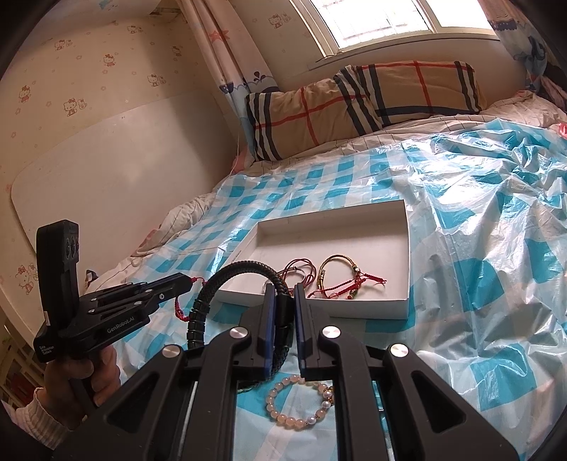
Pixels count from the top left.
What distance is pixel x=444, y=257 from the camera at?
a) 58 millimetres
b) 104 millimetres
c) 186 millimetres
c
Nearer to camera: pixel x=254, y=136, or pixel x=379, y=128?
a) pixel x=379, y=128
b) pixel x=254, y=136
a
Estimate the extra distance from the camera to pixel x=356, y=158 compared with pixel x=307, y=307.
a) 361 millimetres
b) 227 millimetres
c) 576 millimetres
c
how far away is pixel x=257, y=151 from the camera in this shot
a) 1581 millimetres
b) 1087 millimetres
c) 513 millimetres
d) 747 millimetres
b
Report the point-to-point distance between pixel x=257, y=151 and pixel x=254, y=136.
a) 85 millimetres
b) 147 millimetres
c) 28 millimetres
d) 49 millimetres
a
